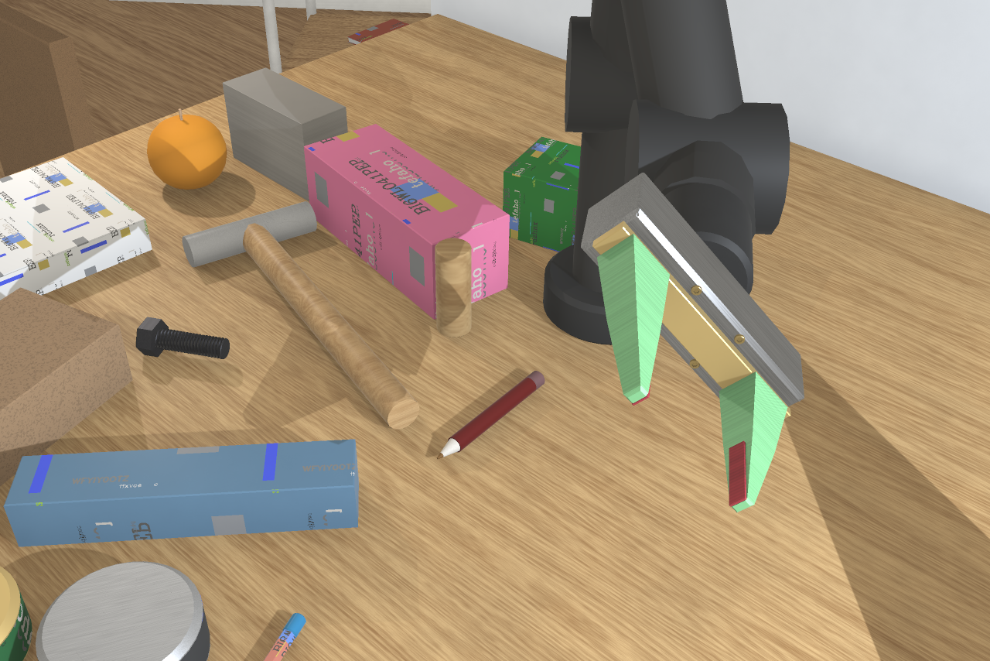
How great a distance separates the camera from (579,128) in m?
0.724

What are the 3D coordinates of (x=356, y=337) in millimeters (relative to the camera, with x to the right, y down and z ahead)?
(-101, 5, 775)

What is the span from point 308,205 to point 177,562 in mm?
374

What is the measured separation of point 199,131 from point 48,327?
0.285 meters

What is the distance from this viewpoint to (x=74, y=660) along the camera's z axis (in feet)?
1.774

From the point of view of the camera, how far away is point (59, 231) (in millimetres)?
872

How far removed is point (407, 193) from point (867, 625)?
46.3 cm

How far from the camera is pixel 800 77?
1.043 m

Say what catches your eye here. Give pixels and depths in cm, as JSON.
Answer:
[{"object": "hammer", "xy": [306, 299], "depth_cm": 81.1}, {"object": "cylinder", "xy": [453, 287], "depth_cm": 78.7}]

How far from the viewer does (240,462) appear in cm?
65.3

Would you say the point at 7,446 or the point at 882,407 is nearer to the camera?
the point at 7,446

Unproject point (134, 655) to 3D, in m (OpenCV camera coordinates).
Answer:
(-0.184, 0.166, 0.544)

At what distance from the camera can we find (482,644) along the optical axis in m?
0.594

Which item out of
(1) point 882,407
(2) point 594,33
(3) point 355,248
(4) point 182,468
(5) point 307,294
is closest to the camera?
(4) point 182,468

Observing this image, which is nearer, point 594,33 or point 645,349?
point 645,349

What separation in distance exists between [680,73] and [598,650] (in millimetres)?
327

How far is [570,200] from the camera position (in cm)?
87.8

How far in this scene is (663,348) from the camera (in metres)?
0.809
